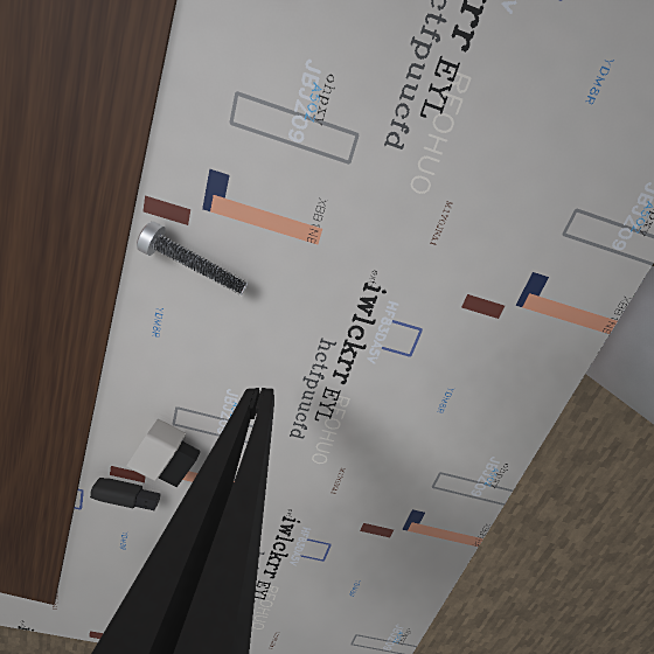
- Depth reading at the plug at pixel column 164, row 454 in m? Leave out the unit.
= 0.208
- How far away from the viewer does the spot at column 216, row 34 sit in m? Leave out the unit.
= 0.154
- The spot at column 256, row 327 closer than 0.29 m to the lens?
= yes
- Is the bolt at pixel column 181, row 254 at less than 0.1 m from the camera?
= no
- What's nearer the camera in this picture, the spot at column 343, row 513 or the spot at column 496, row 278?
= spot at column 496, row 278
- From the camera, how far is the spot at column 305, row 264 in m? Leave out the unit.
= 0.187
